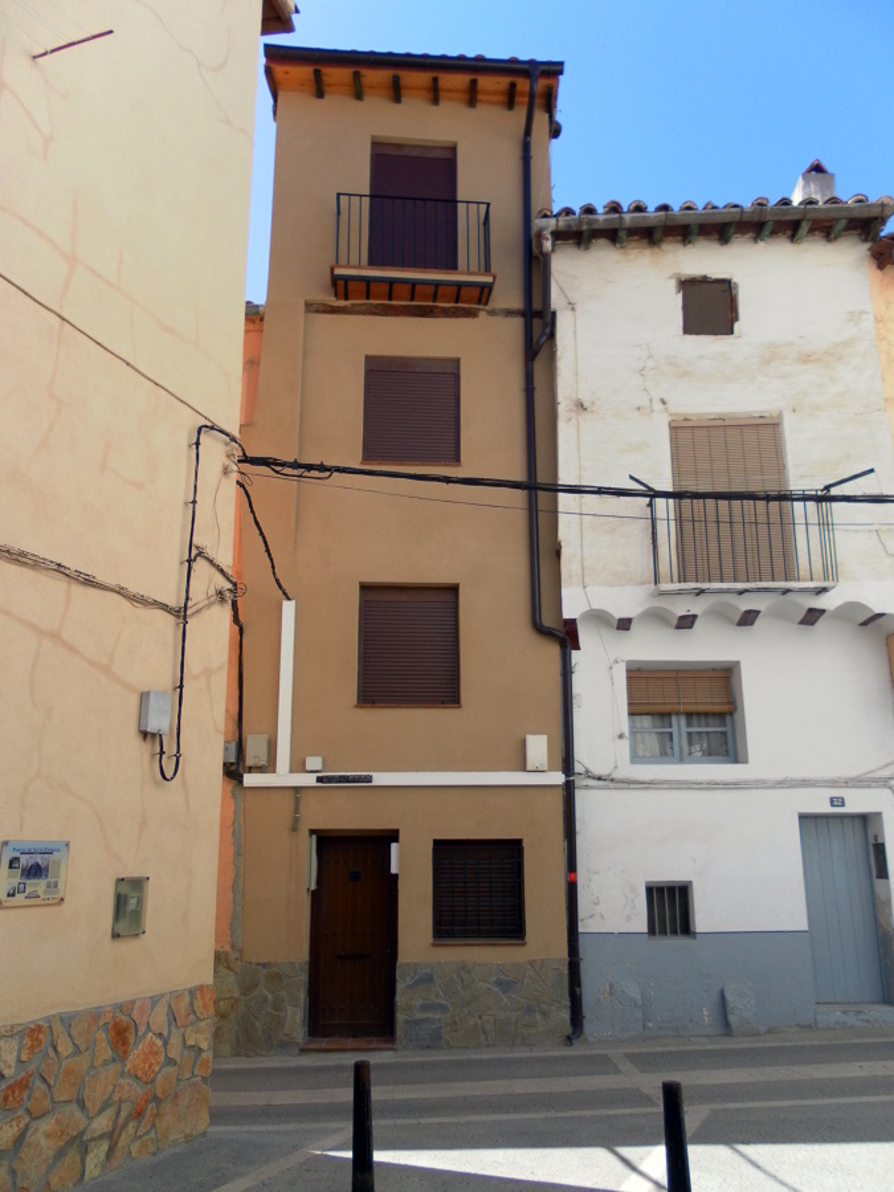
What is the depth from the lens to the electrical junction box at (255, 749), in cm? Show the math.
Edges: (257, 733), (257, 769)
True size across the view ≈ 38.1 cm
Size in the image = 769 - 733 = 36 px
Focal length ≈ 970 px
Distance from the camera = focal length · true size / size in the image = 970 · 38.1 / 36 = 1026.6 cm
